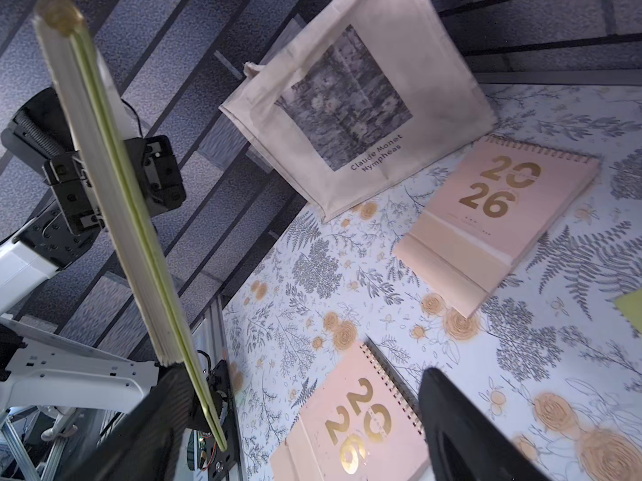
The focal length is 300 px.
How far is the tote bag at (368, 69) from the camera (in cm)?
46.4
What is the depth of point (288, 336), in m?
0.550
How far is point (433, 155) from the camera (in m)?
0.518
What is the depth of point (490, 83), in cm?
52.3
